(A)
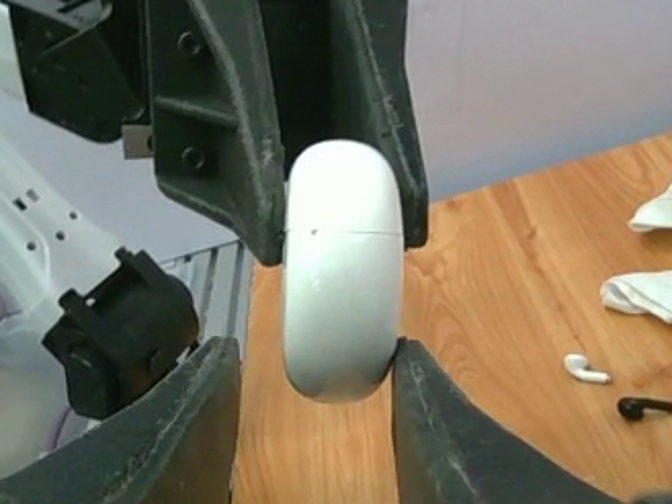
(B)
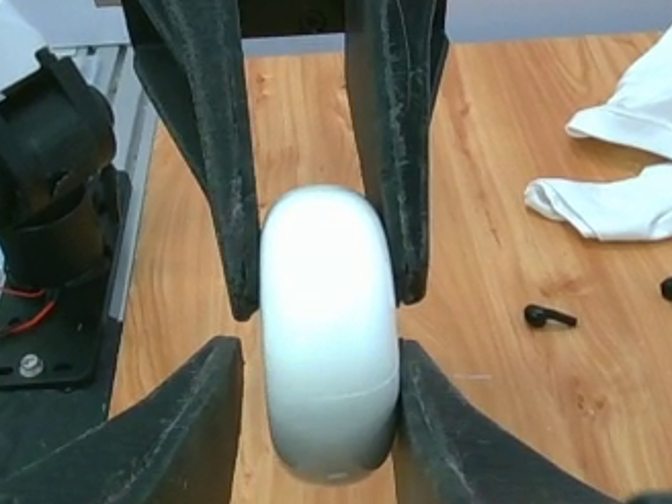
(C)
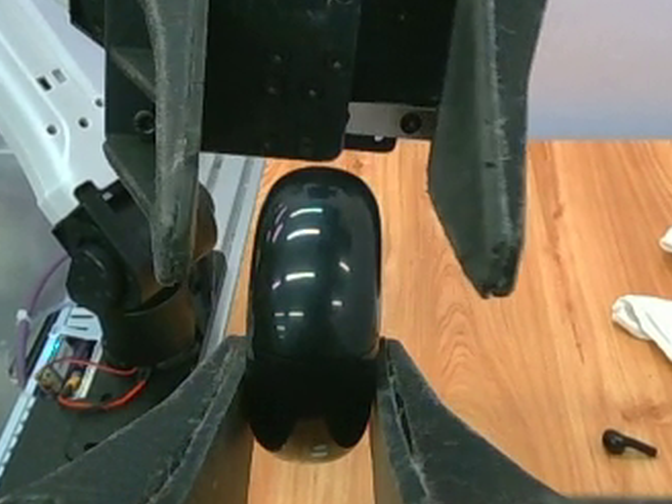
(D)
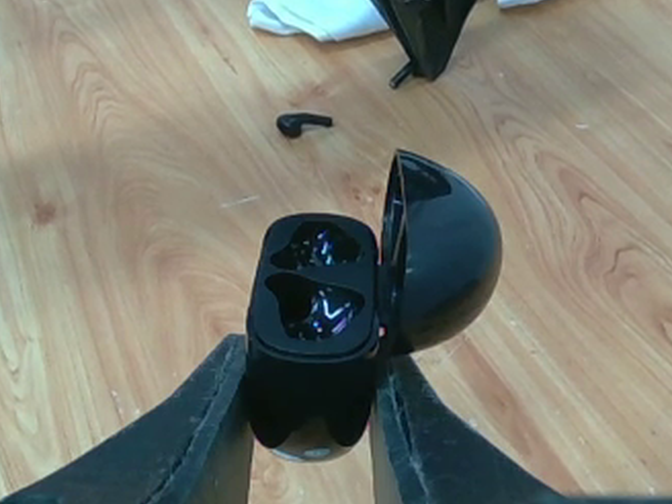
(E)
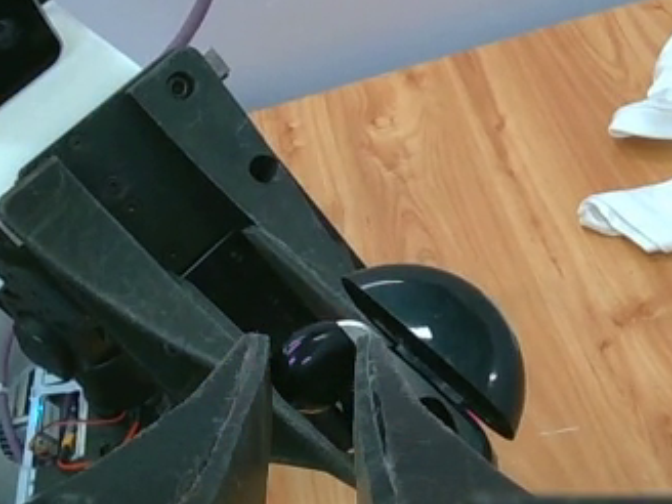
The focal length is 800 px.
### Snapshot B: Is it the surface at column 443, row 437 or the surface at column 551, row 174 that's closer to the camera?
surface at column 443, row 437

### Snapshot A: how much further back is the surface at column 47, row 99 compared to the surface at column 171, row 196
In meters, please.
0.136

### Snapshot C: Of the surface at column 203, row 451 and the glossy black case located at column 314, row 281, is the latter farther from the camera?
yes

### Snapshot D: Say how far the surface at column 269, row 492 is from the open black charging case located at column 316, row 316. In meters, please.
0.215

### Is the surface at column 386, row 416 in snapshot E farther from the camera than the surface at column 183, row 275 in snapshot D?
no

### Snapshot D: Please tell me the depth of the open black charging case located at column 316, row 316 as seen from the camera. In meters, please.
0.124

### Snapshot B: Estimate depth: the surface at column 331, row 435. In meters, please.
0.115

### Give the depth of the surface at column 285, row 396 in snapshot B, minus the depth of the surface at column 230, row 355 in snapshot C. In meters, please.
-0.020

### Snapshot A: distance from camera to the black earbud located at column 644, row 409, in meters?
0.472

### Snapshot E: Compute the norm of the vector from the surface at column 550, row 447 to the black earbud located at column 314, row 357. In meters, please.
0.350

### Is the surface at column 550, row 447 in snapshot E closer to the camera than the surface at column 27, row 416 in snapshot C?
yes

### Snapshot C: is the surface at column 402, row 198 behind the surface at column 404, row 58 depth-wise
yes

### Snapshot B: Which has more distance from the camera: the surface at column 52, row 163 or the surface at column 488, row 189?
surface at column 488, row 189

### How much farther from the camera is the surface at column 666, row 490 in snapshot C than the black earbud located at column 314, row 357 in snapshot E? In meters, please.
0.320

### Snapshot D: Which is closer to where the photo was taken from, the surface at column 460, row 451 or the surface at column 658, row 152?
surface at column 460, row 451

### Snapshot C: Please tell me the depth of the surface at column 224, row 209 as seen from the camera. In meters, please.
0.690

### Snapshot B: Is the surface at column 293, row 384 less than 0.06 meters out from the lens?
no

